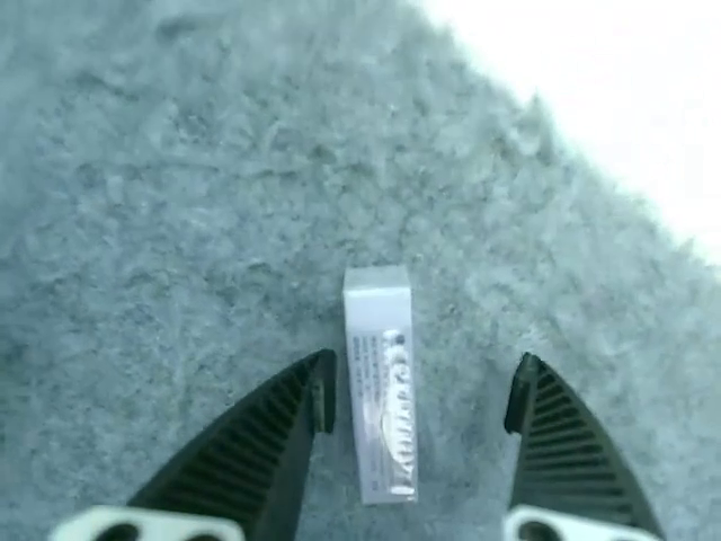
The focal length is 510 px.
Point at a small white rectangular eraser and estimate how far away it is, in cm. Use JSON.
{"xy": [381, 382], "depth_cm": 12.1}
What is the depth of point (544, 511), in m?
0.078
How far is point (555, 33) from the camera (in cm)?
10.8
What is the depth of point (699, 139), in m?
0.115
